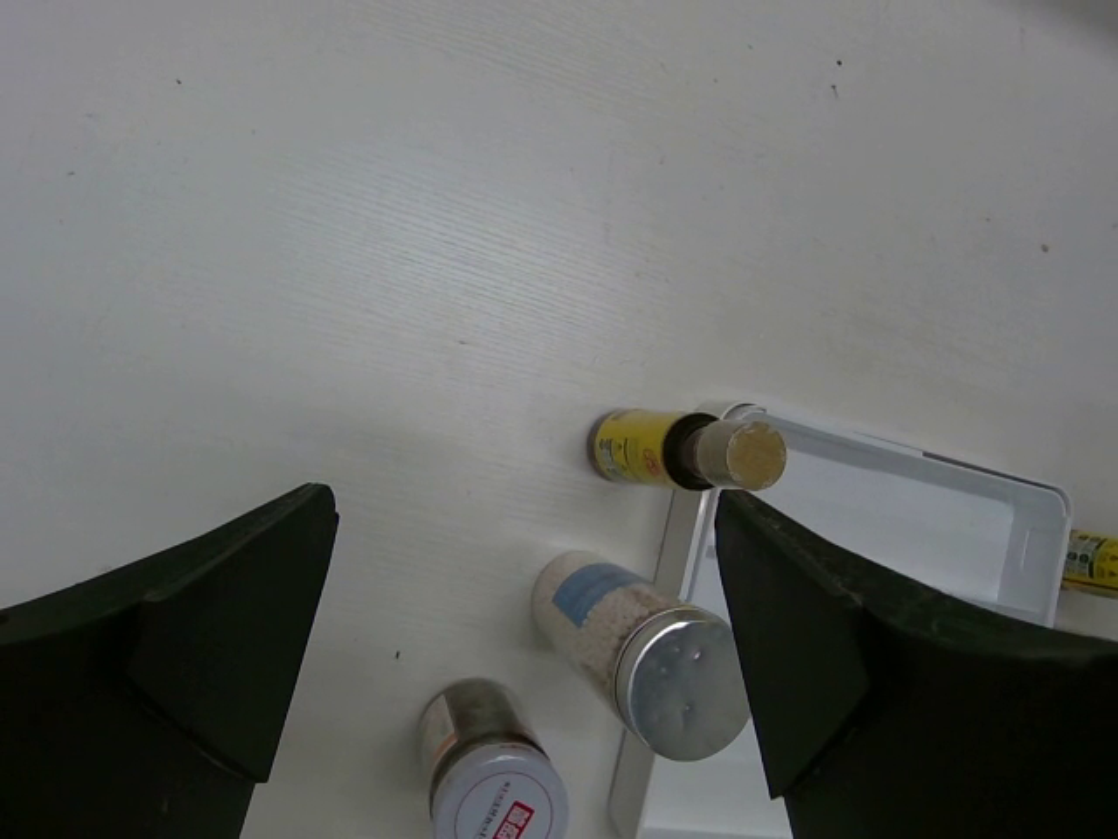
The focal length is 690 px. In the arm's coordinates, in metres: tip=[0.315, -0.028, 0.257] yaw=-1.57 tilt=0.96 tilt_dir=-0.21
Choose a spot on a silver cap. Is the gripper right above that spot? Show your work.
Silver cap: at (682, 689)
Spot straight below the gripper: (411, 473)
Gap right in the picture ≈ 0.090 m
Gap up in the picture ≈ -0.080 m
Picture right, in the arm's axes = (cos(yaw), sin(yaw)) = (cos(-1.57), sin(-1.57)) = (0.001, -1.000)
Picture up, in the arm's axes = (-sin(yaw), cos(yaw)) = (1.000, 0.001)
Move = gap right * picture right + gap up * picture up = 0.090 * (0.001, -1.000) + (-0.080) * (1.000, 0.001) = (-0.080, -0.090) m
Target = tip + move = (0.315, -0.028) + (-0.080, -0.090) = (0.235, -0.118) m
Distance to move = sqrt((-0.080)^2 + (-0.090)^2) = 0.120 m
Lined up (within 0.02 m)? 0.120 >= 0.02, so no
